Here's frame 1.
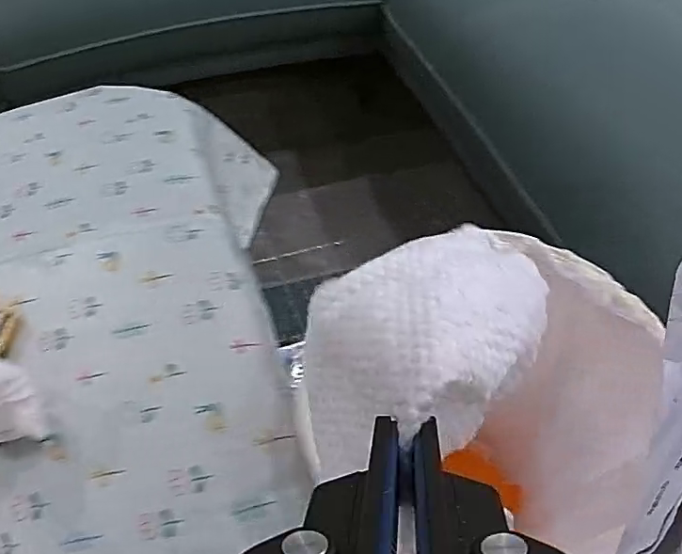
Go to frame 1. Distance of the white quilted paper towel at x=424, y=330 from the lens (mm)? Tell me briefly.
139 mm, roughly.
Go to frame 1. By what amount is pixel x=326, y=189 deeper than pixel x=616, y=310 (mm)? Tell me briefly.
Roughly 691 mm farther from the camera.
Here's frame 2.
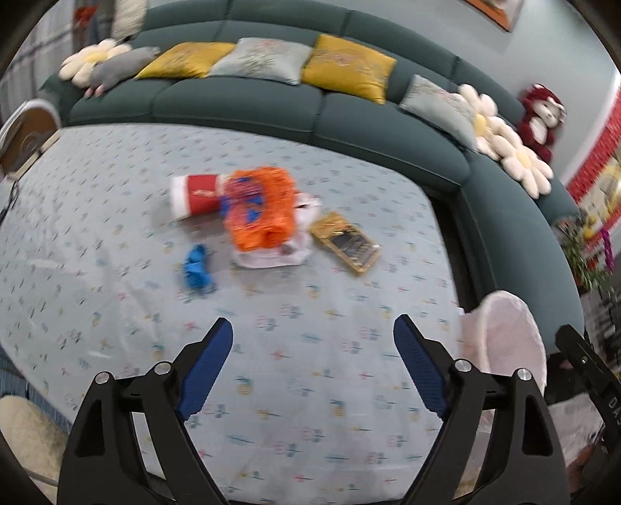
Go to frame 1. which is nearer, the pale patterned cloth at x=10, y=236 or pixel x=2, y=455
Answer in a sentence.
It's pixel x=2, y=455.
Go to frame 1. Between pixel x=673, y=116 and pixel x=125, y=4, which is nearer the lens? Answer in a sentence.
Pretty sure it's pixel x=673, y=116.
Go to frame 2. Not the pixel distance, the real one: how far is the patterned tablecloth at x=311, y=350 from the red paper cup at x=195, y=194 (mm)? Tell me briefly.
Just about 233 mm.
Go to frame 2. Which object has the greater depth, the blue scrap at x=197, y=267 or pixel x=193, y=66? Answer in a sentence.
I think pixel x=193, y=66.
